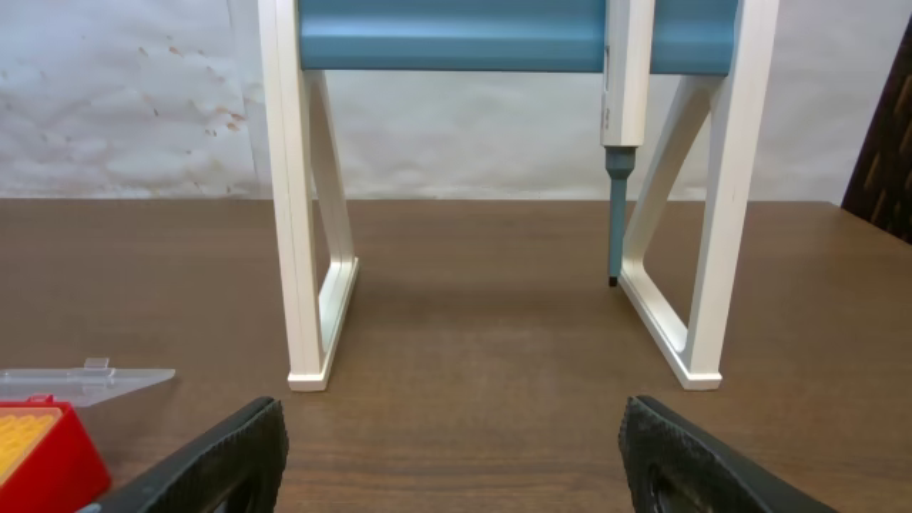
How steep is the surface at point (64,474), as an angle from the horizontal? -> 89 degrees
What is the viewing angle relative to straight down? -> 60 degrees
